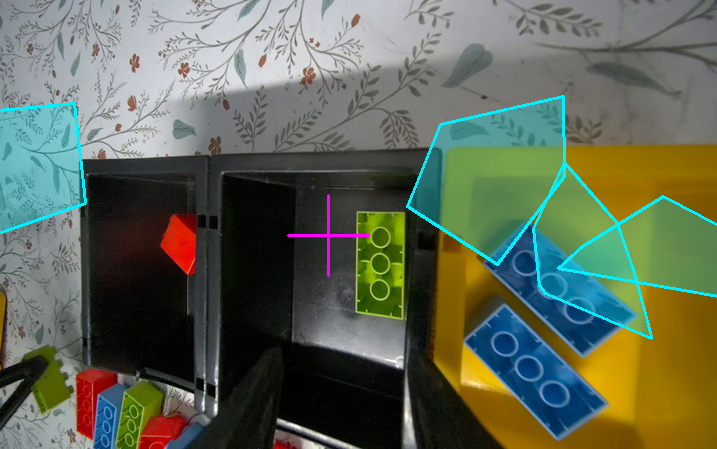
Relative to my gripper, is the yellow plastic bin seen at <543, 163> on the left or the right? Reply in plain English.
Relative to the gripper, the yellow plastic bin seen at <543, 163> is on the right.

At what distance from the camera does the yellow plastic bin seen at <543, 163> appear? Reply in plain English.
The range from the camera to the yellow plastic bin seen at <543, 163> is 8.9 cm.

